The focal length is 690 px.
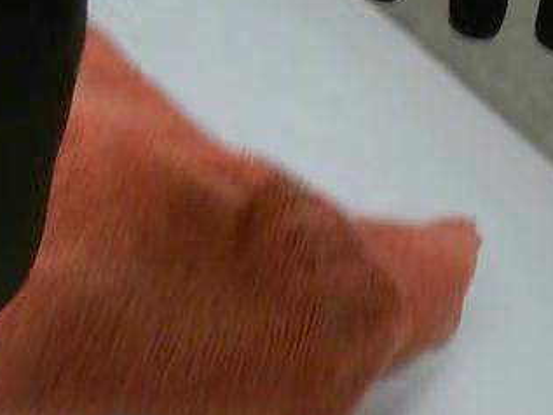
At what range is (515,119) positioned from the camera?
686 mm

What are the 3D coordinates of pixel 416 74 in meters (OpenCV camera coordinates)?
(0.132, -0.125, 0.649)

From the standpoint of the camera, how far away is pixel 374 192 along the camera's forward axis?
0.436 m

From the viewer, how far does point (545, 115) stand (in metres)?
0.669

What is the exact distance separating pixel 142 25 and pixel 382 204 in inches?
7.33

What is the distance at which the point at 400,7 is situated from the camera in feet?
2.386

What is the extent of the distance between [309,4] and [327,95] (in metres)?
0.161

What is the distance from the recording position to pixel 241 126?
16.38 inches

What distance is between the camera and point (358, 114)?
51.2 cm

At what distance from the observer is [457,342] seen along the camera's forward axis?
0.361 m

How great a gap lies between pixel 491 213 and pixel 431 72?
22.1cm

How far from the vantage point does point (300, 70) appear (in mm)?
516

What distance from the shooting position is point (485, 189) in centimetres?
53.4

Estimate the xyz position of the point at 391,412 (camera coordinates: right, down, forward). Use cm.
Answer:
(5.2, 9.2, 30.0)

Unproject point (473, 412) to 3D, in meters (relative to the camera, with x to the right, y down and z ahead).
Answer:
(0.098, 0.102, 0.326)

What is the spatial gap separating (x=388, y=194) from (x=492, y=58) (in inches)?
12.43

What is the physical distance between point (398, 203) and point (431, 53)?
33.3cm
